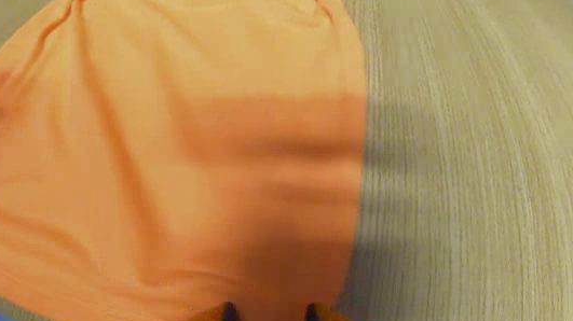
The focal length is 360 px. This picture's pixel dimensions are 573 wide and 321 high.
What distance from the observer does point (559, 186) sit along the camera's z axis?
0.575 feet

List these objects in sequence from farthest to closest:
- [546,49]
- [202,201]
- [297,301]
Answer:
[546,49] → [202,201] → [297,301]

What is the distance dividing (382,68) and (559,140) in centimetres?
14.9

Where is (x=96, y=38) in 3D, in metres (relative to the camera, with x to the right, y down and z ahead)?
(-0.158, -0.120, 0.246)

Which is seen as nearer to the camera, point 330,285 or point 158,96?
point 330,285

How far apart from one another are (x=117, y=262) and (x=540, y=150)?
266mm

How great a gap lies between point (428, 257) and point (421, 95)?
12.3 cm

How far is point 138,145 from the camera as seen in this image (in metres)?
0.181

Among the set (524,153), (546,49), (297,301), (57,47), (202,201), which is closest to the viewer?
(297,301)

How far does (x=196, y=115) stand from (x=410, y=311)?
164 millimetres

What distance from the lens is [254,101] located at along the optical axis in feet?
0.670

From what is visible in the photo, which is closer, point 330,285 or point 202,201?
point 330,285

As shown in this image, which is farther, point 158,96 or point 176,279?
point 158,96

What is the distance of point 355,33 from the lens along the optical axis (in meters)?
0.248

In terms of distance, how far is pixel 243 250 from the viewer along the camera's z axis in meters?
0.151

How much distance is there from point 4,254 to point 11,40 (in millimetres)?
252

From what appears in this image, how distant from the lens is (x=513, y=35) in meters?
0.282

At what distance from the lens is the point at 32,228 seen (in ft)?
0.486

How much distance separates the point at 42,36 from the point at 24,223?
21.5cm

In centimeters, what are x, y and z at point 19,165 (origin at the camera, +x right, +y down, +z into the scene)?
(-16.7, 0.2, 17.2)

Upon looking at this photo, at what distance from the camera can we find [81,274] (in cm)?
13.8

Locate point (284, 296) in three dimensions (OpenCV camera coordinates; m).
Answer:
(0.000, 0.067, 0.139)

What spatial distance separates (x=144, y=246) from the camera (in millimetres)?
148
